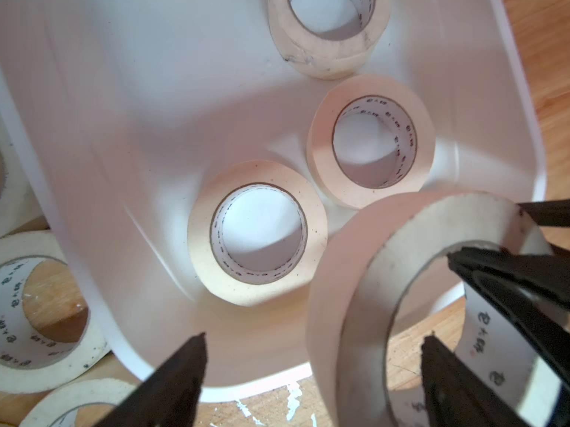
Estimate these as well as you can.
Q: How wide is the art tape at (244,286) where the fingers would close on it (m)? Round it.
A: Probably around 0.10 m.
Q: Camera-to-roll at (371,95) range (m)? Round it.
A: I'd say 0.19 m.
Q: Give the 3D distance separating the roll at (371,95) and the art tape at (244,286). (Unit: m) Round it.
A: Around 0.17 m.
